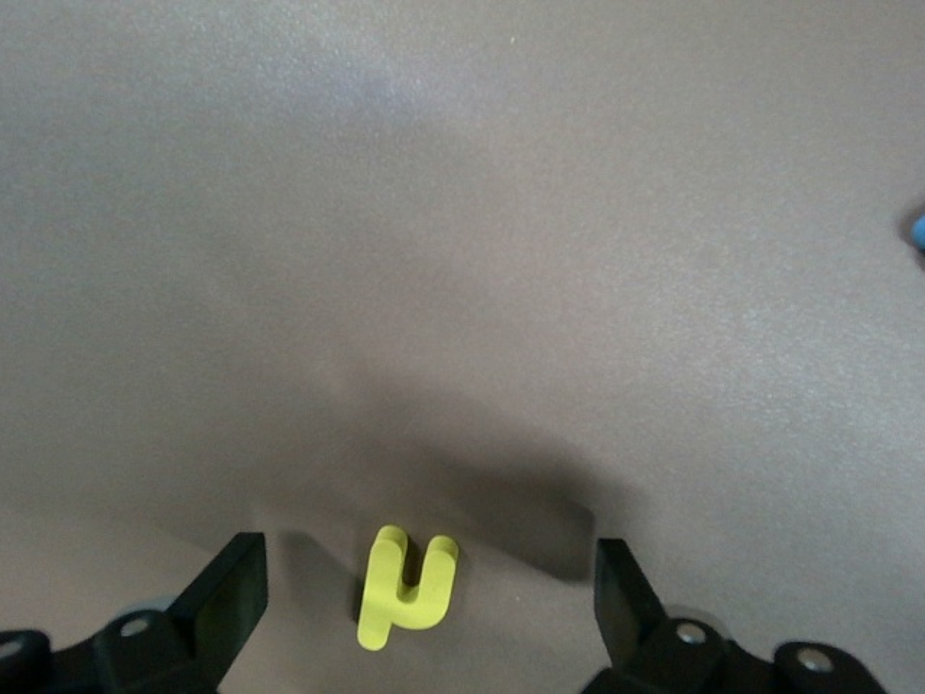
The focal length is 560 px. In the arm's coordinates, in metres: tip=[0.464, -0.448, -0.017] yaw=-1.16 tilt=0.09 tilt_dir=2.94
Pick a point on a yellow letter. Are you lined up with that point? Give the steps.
Yellow letter: pixel (402, 606)
Where the gripper would land: (431, 565)
Gap right in the image ≈ -0.005 m
Gap up in the image ≈ 0.000 m
Image right, in the arm's axes = (cos(yaw), sin(yaw)) = (cos(-1.16), sin(-1.16)) = (0.399, -0.917)
Image up, in the arm's axes = (-sin(yaw), cos(yaw)) = (0.917, 0.399)
Move = gap right × image right + gap up × image up = -0.005 × (0.399, -0.917) + 0.000 × (0.917, 0.399) = (-0.002, 0.005) m
Goal = tip + move = (0.464, -0.448) + (-0.002, 0.005) = (0.462, -0.443) m
Distance to move = √((-0.002)² + 0.005²) = 0.005 m
Lined up (within 0.02 m)? 0.005 < 0.02, so yes
